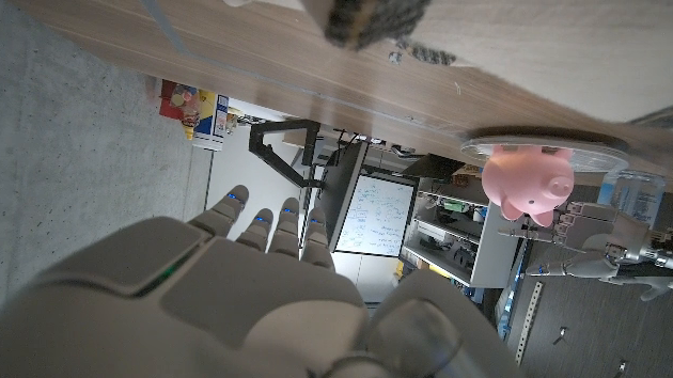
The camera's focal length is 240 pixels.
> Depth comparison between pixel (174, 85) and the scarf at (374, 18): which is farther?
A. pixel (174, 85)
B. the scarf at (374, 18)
A. pixel (174, 85)
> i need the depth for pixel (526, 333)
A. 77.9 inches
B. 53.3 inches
A. 77.9 inches
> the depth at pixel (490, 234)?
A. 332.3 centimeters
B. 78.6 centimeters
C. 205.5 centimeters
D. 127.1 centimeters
C. 205.5 centimeters
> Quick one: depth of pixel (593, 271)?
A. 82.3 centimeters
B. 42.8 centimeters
B. 42.8 centimeters
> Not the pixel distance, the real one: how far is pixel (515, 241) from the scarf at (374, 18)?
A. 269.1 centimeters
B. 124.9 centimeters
A. 269.1 centimeters
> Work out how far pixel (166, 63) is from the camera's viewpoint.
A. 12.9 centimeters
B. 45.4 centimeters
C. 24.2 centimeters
B. 45.4 centimeters
